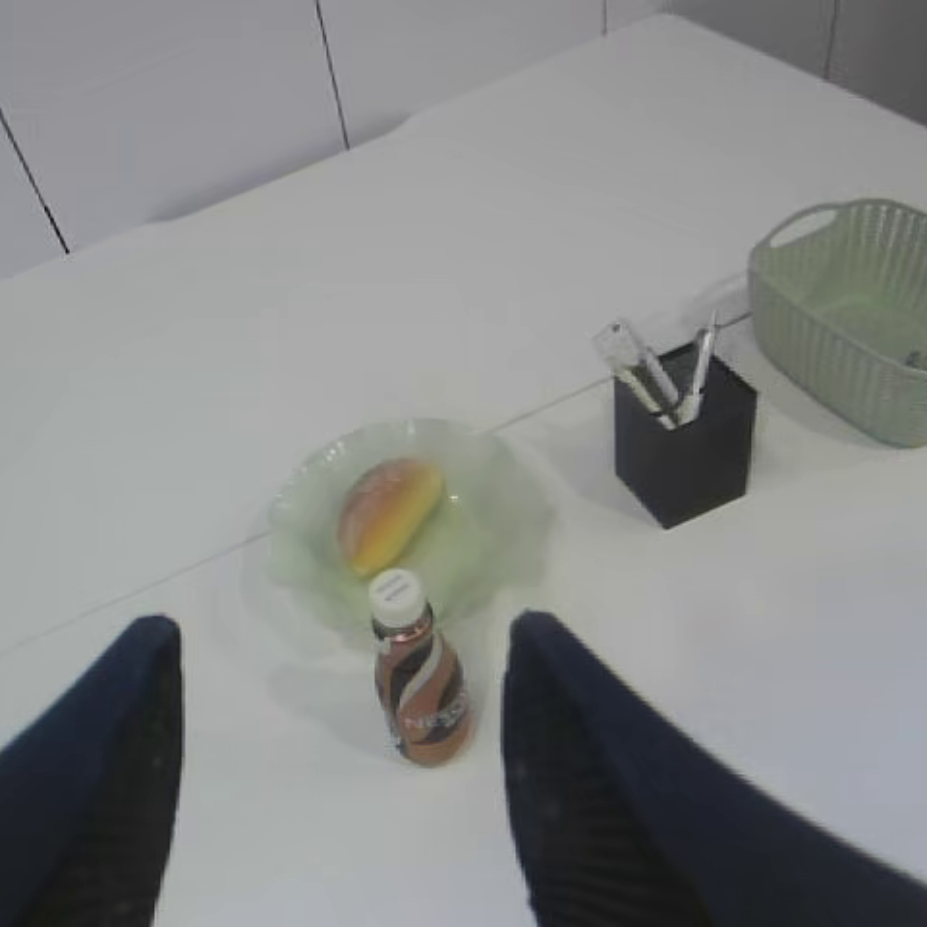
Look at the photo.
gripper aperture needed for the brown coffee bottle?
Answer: Approximately 52 mm
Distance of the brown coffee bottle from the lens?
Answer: Approximately 569 mm
